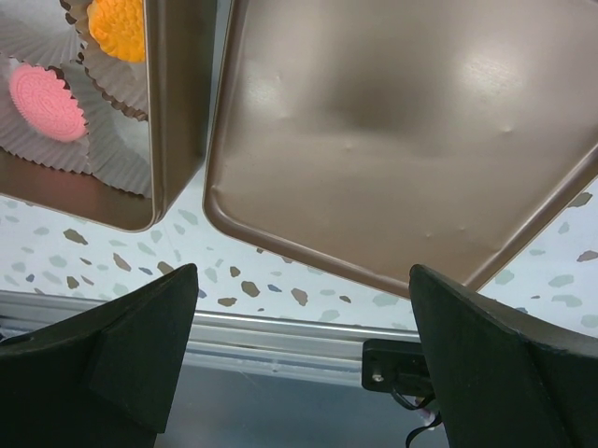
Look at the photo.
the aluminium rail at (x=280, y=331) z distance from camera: 32.6 cm
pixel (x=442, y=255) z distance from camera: 23.8 cm
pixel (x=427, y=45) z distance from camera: 16.3 cm
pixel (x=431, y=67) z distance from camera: 16.8 cm
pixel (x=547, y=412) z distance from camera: 6.5 cm
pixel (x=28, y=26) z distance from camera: 18.7 cm
